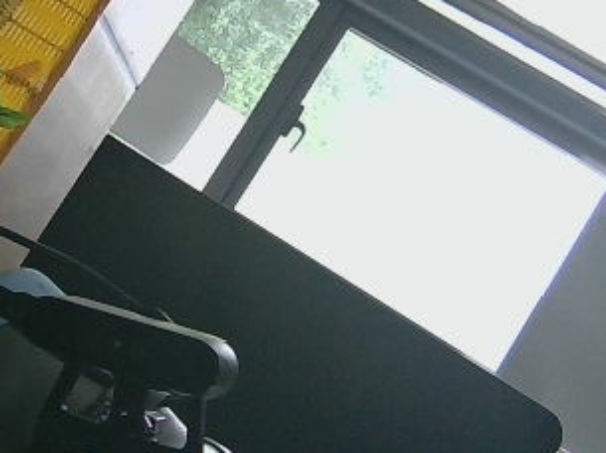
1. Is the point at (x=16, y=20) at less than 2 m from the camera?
yes
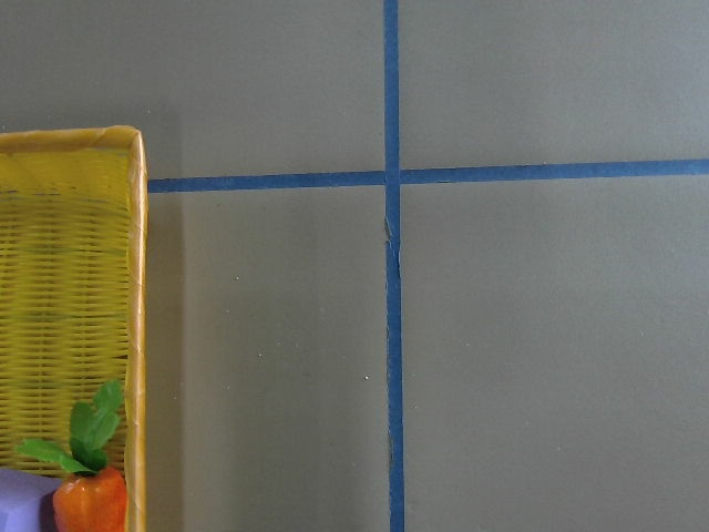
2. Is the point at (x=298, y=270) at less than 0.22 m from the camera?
no
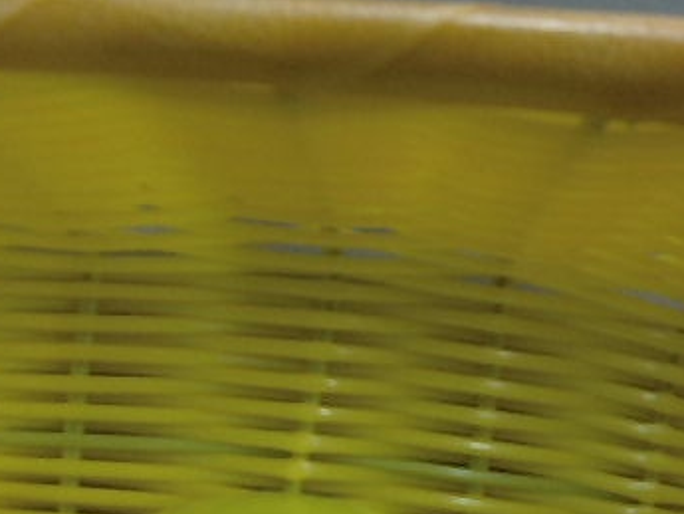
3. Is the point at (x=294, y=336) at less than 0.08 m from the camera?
no
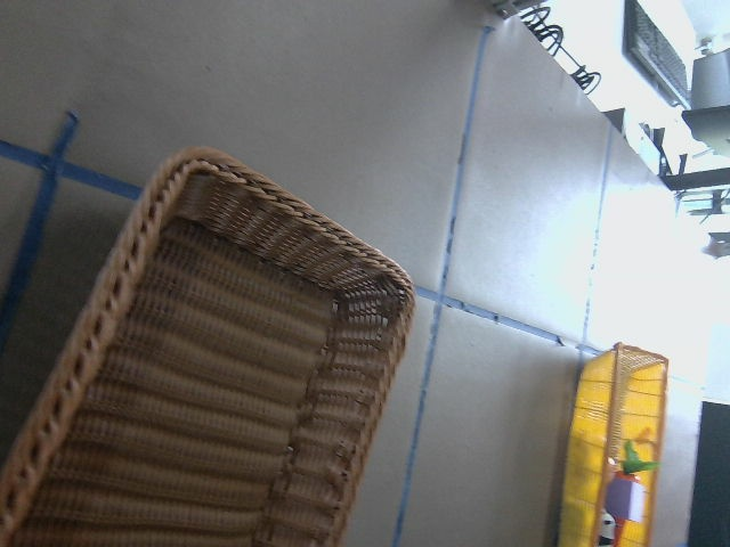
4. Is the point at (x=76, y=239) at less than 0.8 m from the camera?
yes
